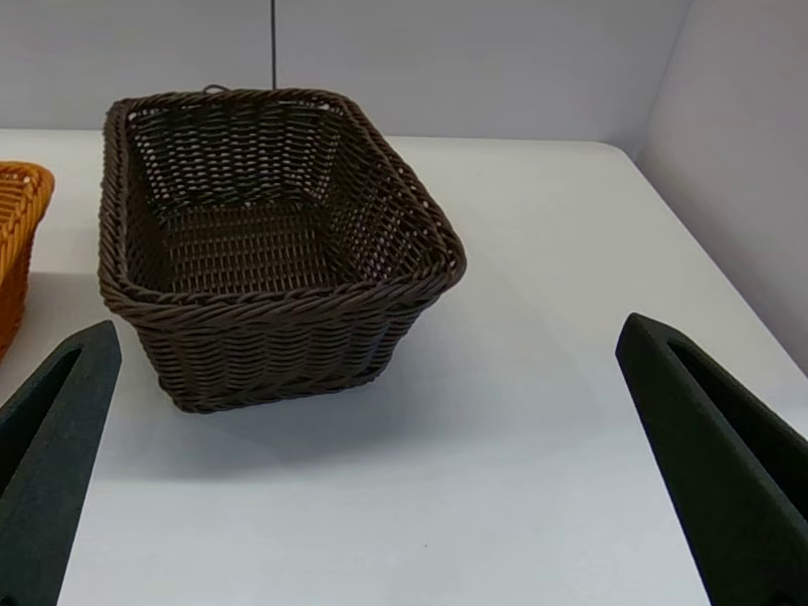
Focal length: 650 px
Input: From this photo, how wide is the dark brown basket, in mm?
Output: about 197 mm
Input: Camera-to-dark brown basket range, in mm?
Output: about 526 mm
